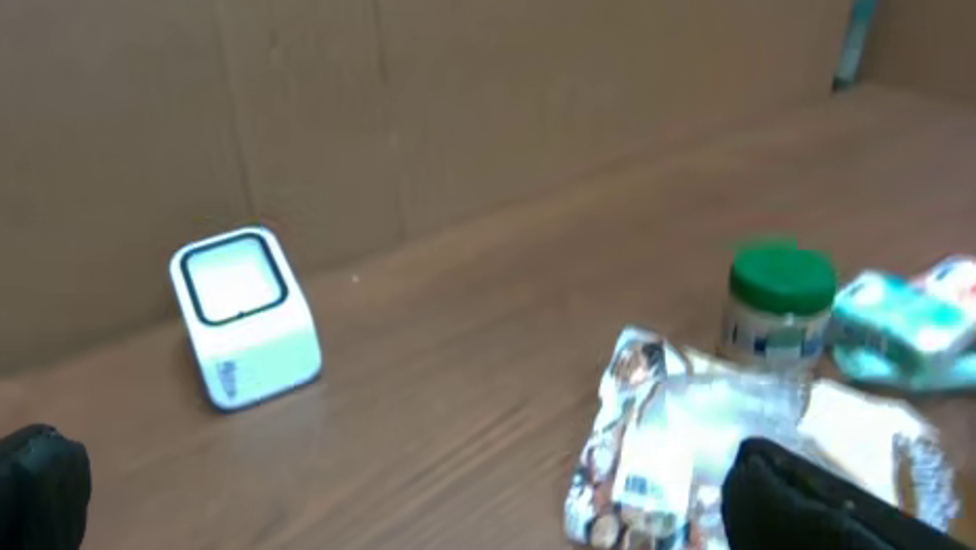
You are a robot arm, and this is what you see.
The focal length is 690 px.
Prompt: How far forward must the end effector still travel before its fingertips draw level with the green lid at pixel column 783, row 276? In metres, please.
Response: roughly 0.328 metres

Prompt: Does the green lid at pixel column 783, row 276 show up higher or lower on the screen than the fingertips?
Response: higher

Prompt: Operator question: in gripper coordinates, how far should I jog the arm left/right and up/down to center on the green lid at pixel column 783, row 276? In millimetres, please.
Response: 262 millimetres right, 160 millimetres down

